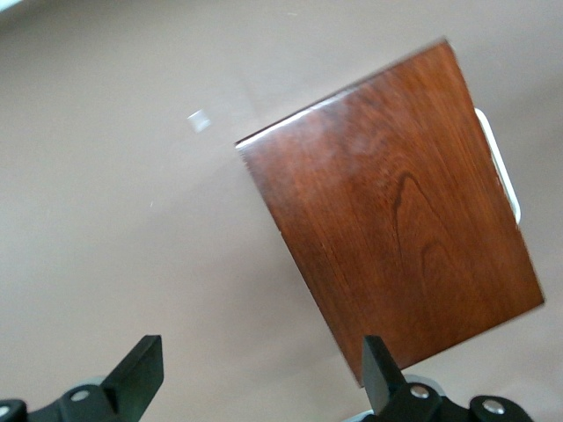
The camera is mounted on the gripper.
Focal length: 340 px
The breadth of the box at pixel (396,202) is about twenty-five centimetres.
